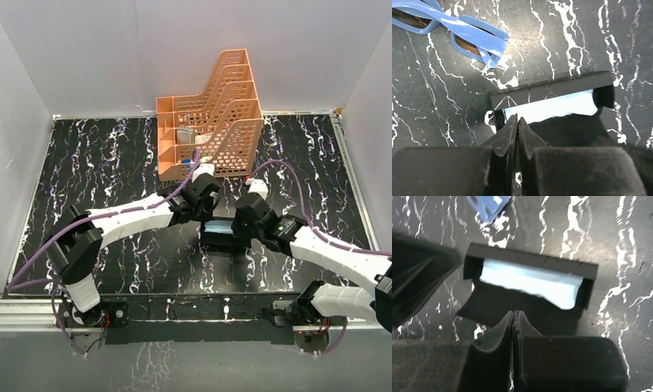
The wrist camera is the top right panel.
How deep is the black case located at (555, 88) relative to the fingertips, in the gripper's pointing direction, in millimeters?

55 millimeters.

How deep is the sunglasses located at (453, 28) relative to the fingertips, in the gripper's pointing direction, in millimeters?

77 millimeters.

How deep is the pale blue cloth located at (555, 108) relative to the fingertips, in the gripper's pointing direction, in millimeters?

51 millimeters.

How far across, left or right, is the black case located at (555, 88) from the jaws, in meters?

Right 0.045 meters.

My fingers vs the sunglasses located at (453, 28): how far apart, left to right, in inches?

Left 2.6 inches.

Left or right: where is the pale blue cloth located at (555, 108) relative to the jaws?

Right.

